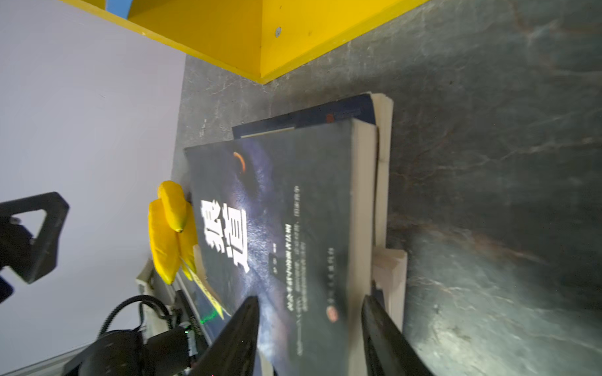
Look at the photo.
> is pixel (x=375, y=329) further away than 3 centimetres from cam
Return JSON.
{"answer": true}
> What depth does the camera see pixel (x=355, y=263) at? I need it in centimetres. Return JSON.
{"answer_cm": 8.6}
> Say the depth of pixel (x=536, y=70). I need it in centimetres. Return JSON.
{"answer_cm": 10.2}
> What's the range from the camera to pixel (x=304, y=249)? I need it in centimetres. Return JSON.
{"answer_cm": 10.6}
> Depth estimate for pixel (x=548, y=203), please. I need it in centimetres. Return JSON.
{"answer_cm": 10.0}
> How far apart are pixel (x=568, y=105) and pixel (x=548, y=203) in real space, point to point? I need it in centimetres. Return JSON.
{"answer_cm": 4.3}
